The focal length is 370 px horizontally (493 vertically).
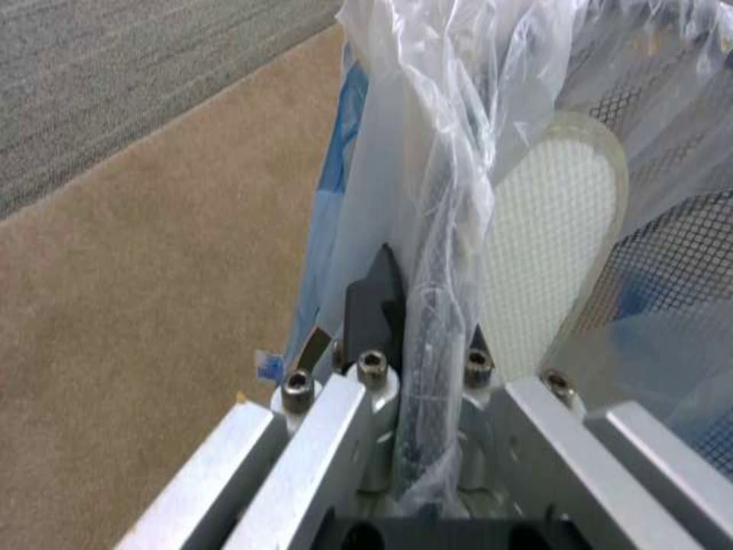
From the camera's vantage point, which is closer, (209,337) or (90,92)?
(209,337)

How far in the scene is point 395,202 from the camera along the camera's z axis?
0.408 feet

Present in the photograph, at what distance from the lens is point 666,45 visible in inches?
5.91

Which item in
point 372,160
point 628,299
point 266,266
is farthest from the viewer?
point 266,266

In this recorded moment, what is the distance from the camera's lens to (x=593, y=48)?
148mm

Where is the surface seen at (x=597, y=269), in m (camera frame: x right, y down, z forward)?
(0.112, -0.003, 0.179)

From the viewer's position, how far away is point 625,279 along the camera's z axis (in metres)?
0.19

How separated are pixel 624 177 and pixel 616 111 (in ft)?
0.07

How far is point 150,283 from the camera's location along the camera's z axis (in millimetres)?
494

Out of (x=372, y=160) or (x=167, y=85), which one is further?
(x=167, y=85)

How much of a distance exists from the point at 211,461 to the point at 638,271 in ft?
0.68

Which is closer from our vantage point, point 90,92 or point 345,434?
point 345,434

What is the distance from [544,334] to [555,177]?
0.198 feet

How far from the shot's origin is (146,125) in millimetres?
589

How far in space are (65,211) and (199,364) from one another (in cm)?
23.9

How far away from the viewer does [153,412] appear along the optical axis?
1.437 ft

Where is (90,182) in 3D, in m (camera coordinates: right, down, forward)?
(-0.385, -0.101, 0.519)

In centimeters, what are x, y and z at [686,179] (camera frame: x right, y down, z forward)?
(14.6, -3.3, 16.8)

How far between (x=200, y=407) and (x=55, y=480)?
0.14 meters

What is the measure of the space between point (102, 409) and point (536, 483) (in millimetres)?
486

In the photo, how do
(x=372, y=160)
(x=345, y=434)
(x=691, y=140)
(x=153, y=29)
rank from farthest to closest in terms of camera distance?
(x=153, y=29)
(x=691, y=140)
(x=372, y=160)
(x=345, y=434)

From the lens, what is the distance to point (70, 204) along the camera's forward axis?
497 millimetres

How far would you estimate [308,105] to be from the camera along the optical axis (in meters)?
0.74
